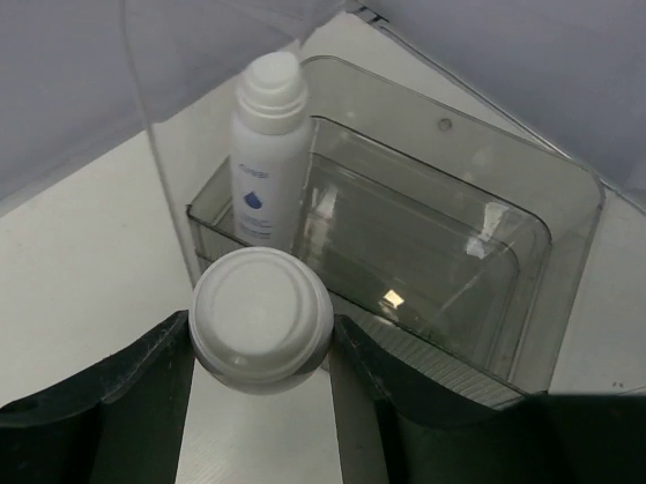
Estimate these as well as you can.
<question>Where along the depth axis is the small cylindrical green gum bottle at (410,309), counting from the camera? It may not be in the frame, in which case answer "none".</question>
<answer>none</answer>
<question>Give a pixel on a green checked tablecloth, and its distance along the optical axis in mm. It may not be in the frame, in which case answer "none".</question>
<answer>none</answer>
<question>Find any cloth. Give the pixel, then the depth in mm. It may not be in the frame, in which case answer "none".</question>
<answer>none</answer>
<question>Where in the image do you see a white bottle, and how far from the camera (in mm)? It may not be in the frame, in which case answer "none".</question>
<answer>(262,317), 122 mm</answer>
